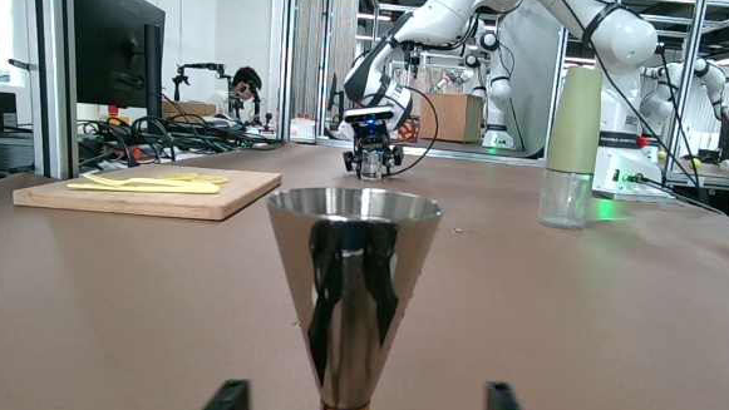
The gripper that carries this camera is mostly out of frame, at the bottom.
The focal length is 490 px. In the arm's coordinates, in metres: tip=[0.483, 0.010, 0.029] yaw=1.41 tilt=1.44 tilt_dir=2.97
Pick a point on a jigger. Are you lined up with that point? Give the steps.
Jigger: pixel (351, 245)
Where the gripper would land if it went straight down: (368, 397)
Error right in the picture ≈ -0.005 m
Error up in the picture ≈ -0.040 m (as if seen from straight overhead; perspective puts the point's pixel above the landing spot)
Picture right, in the arm's axes = (cos(yaw), sin(yaw)) = (cos(1.41), sin(1.41)) = (0.160, 0.987)
Picture up, in the arm's axes = (-sin(yaw), cos(yaw)) = (-0.987, 0.160)
Move = error right × picture right + error up × picture up = -0.005 × (0.160, 0.987) + (-0.040) × (-0.987, 0.160) = (0.039, -0.011) m
New position = tip + move = (0.483, 0.010) + (0.039, -0.011) = (0.522, -0.001) m
Length of the move = √(0.039² + (-0.011)²) = 0.041 m
Lined up (within 0.02 m)? 0.041 ≥ 0.02, so no
